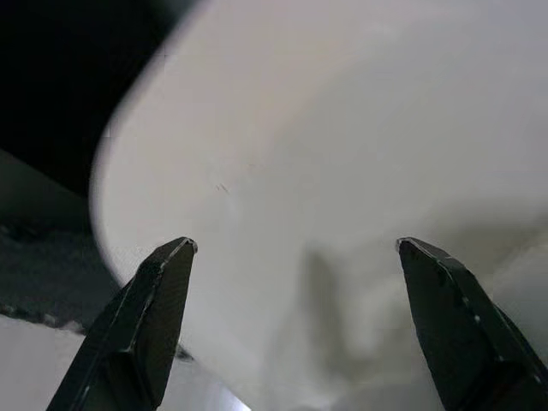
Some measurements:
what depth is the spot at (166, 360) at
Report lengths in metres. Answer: Along the camera's viewing axis, the spot at (166, 360) is 0.079 m out.
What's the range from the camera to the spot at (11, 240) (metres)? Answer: Along the camera's viewing axis, the spot at (11, 240) is 0.909 m out.
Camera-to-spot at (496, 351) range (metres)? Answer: Looking through the camera, the spot at (496, 351) is about 0.066 m away.
